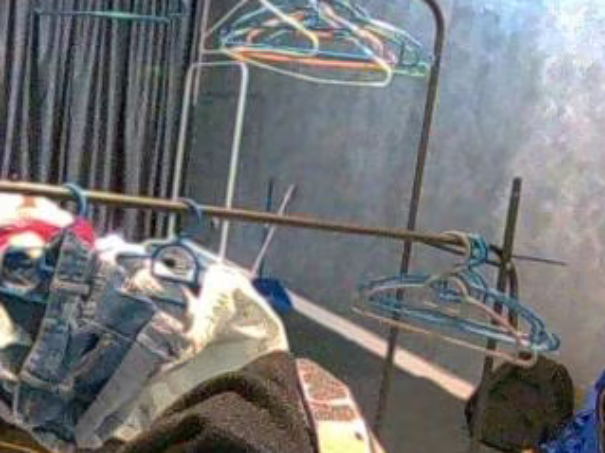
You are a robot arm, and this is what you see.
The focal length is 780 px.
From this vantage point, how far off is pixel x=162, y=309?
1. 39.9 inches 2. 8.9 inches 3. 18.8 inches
1

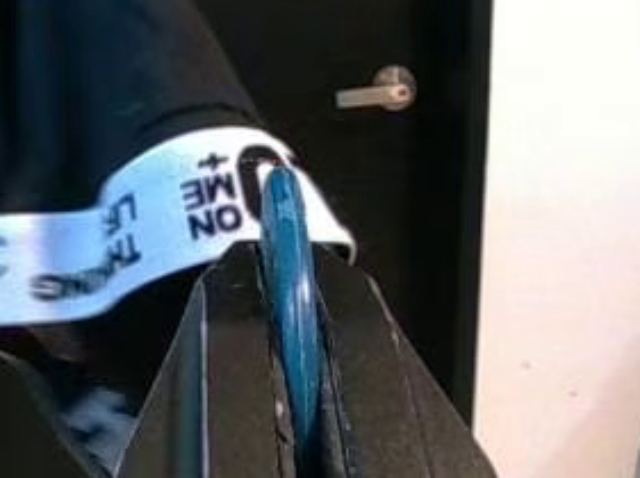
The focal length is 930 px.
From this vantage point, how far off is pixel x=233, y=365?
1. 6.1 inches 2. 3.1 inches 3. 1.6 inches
2

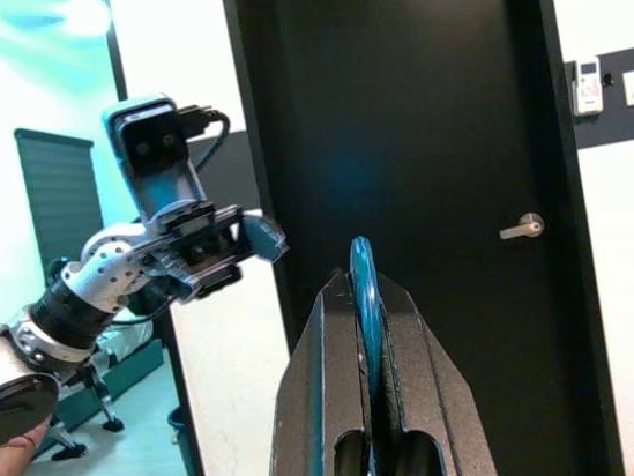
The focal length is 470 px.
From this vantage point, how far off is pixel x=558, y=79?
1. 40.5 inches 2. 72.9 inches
1

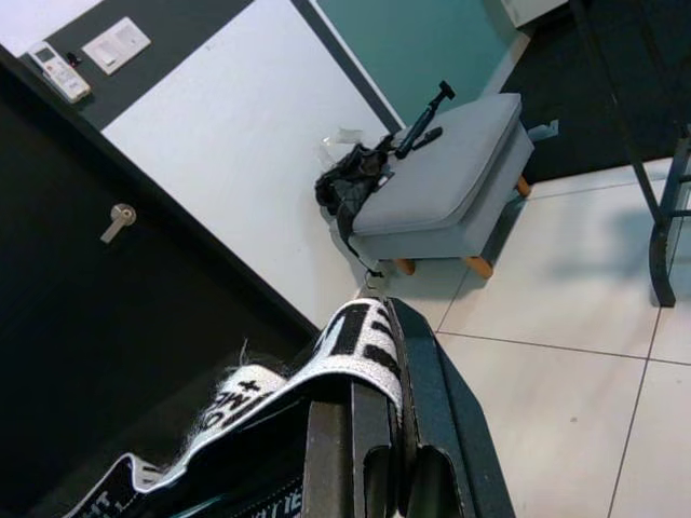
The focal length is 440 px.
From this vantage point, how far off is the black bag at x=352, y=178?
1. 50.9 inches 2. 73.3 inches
1

